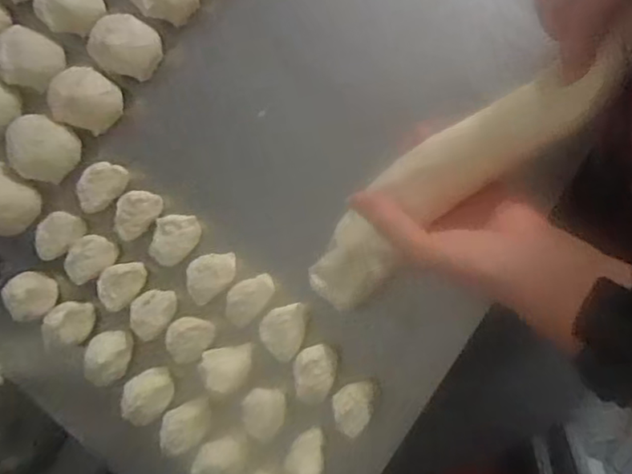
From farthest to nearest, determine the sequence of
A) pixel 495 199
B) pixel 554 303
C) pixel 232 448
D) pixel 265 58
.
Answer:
pixel 265 58, pixel 232 448, pixel 495 199, pixel 554 303

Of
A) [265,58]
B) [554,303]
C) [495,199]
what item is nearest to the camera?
[554,303]

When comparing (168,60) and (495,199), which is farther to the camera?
(168,60)

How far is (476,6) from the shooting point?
0.453 m

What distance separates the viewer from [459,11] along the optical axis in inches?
18.01

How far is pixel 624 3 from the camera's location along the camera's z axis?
294 mm

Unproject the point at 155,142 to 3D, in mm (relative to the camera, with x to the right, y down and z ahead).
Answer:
(-131, -82, 518)

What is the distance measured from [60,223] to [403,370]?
0.287 meters

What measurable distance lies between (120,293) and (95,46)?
0.645 feet

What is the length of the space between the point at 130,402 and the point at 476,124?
0.313m

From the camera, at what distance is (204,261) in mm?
466

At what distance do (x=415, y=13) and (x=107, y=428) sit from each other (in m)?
0.415

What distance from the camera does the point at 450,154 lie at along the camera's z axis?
0.368 meters

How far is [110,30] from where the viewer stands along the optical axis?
19.12 inches

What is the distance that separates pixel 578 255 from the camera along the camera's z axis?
1.083ft

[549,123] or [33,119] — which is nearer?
[549,123]

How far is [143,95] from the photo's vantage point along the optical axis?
523mm

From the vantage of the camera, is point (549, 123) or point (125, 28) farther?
point (125, 28)

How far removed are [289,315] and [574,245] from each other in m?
0.207

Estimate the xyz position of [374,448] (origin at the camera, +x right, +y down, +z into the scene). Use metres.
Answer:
(0.046, 0.154, 0.461)

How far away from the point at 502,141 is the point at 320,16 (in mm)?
216

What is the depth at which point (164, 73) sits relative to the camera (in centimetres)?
51.9

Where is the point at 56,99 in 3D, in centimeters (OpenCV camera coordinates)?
(-20.2, -11.2, 49.9)
